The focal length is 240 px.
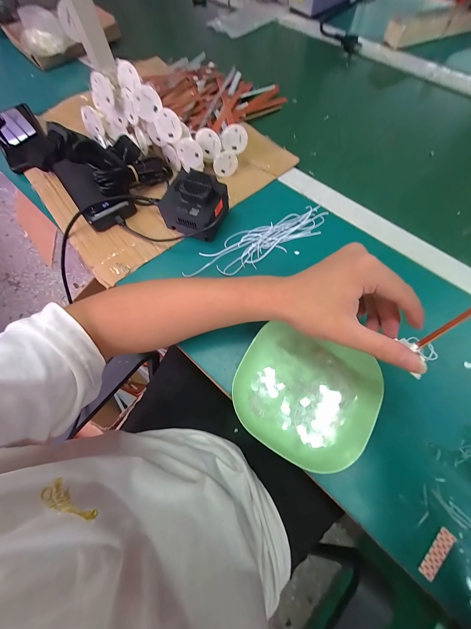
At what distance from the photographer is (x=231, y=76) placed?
1.539ft

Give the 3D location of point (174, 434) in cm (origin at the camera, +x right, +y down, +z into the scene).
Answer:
(-10.7, 21.2, 41.4)

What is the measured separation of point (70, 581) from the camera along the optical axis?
0.154m

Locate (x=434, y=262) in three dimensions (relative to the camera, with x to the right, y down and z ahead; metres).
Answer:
(0.280, -0.073, 0.331)

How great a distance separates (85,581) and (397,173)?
64.4 centimetres

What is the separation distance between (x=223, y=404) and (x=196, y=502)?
0.791 ft

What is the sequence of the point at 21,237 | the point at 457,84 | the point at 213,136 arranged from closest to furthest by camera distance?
the point at 213,136
the point at 457,84
the point at 21,237

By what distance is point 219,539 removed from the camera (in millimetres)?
284

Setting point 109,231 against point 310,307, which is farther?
point 109,231

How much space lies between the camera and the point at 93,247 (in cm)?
35.7

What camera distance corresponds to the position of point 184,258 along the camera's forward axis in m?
0.345

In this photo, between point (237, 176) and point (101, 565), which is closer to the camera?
point (101, 565)

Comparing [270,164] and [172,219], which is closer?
[172,219]

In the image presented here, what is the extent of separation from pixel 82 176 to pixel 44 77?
51.2 centimetres

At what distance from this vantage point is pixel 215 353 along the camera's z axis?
33.2 cm

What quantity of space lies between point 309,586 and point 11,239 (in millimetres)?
2118

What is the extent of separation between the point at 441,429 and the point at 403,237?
0.846ft

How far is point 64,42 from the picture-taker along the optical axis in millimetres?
513

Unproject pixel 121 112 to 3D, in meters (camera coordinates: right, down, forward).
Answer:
(-0.178, -0.316, 0.369)

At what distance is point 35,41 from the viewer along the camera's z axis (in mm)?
520

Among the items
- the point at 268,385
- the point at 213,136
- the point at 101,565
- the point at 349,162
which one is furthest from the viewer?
the point at 349,162

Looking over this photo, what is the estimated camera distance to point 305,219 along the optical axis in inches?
13.87

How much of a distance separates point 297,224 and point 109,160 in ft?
0.967
